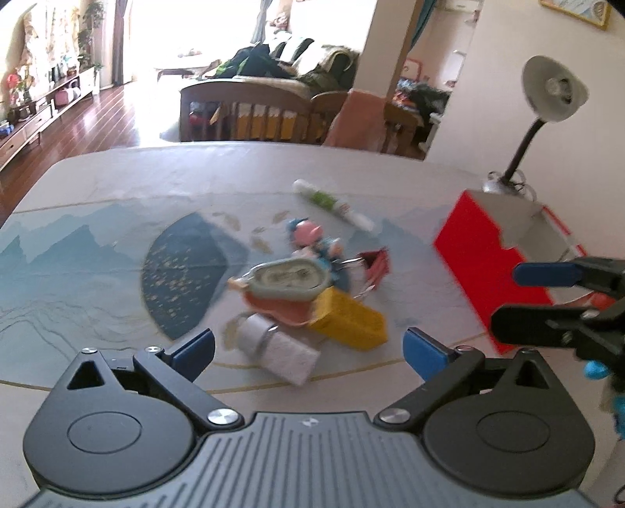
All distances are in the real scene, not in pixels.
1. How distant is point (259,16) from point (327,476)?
About 4.842m.
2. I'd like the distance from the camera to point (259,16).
About 3.159m.
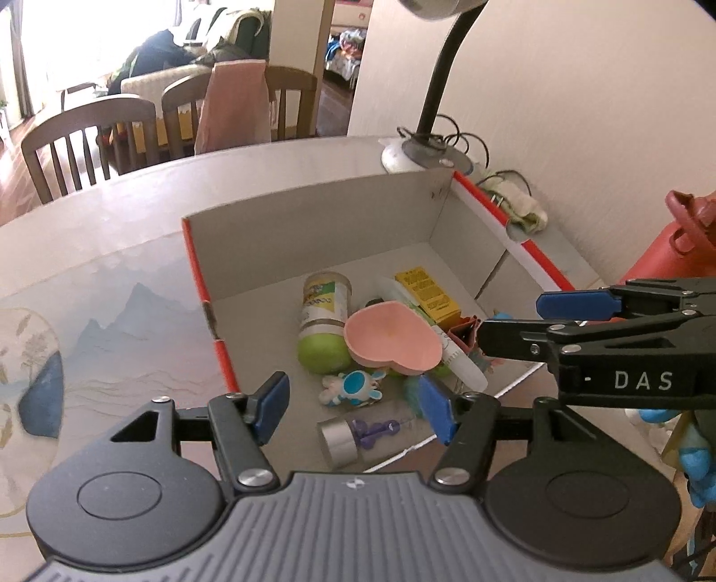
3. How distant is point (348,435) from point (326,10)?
About 2.096m.
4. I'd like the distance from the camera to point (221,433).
About 0.077m.
